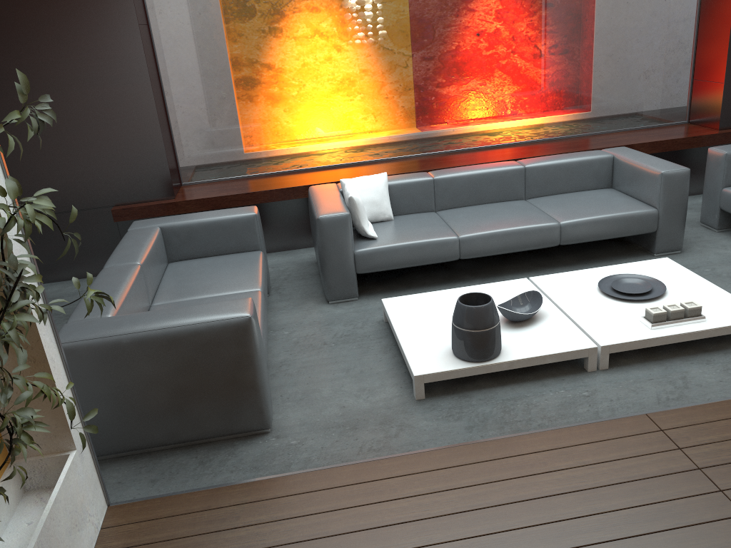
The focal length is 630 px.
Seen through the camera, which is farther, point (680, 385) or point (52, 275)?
point (52, 275)

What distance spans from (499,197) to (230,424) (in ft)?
9.90

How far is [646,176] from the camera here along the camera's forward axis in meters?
4.73

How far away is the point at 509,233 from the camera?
453 cm

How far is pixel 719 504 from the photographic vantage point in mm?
2450

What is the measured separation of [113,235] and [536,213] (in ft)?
11.5

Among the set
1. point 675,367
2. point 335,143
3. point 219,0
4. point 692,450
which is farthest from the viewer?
point 335,143

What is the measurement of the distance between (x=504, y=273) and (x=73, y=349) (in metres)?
3.06

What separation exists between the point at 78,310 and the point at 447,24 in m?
4.09

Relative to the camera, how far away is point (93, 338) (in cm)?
286

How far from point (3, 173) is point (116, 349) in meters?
0.96

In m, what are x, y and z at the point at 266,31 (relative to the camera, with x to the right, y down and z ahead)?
(-0.85, -2.09, 5.45)

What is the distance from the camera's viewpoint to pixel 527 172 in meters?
5.11

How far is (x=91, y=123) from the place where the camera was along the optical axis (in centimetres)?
506

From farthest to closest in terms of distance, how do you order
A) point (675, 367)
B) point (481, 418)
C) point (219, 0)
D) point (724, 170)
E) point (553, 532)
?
point (219, 0) > point (724, 170) > point (675, 367) > point (481, 418) > point (553, 532)

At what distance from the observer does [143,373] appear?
9.58ft

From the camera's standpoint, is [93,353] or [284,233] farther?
[284,233]

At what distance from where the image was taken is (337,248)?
4371mm

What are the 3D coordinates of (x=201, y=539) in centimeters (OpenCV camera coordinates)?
(-65, 106, 253)

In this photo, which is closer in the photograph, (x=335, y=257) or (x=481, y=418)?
(x=481, y=418)

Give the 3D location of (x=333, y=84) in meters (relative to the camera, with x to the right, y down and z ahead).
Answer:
(-0.29, -1.70, 5.69)

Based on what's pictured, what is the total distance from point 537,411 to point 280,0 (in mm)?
4069

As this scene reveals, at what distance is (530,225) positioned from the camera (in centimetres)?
455
